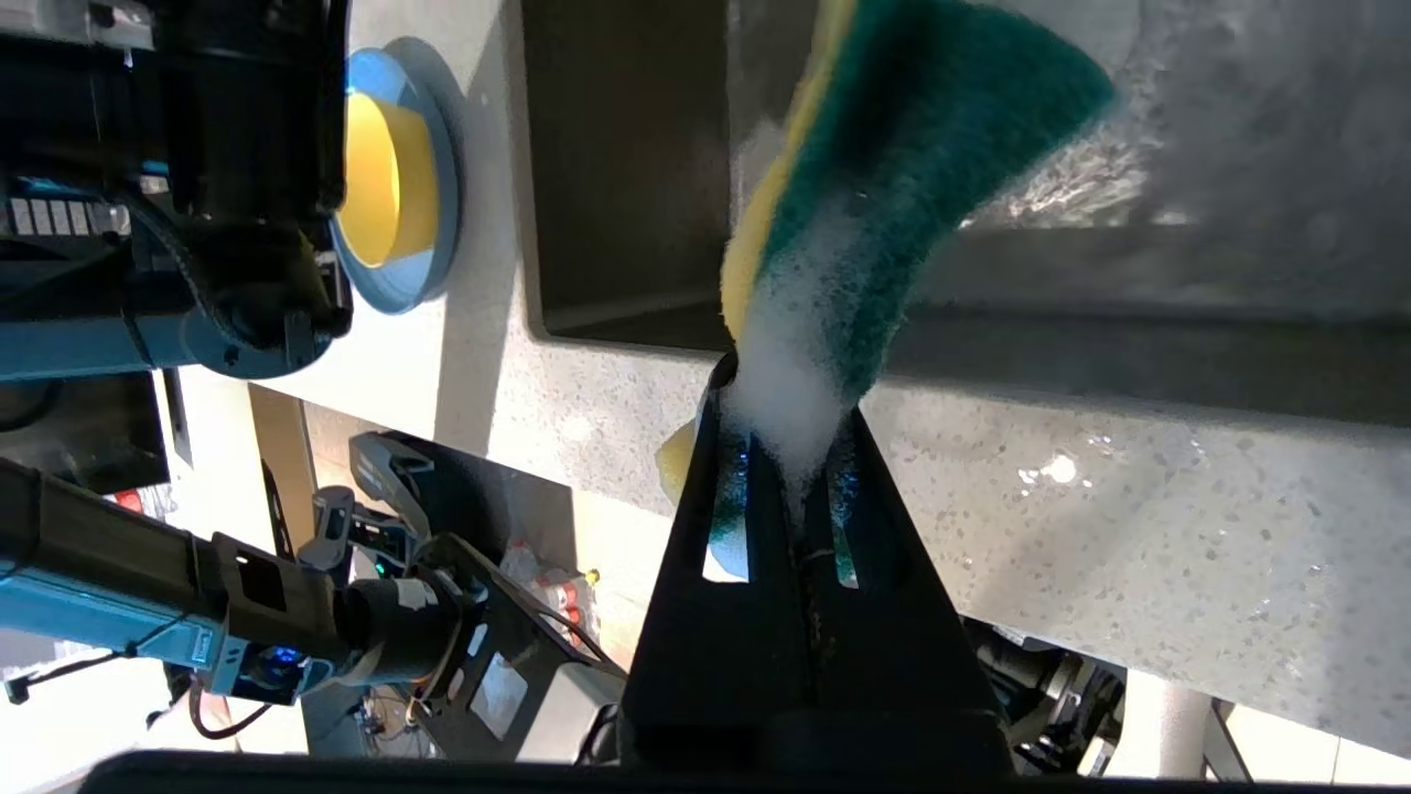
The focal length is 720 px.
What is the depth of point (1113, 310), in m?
0.433
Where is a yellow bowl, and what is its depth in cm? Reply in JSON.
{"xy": [389, 172], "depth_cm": 48.0}
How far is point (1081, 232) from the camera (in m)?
0.438
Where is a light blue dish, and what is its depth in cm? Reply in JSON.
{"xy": [394, 285], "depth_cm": 56.6}
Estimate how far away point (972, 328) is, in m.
0.434
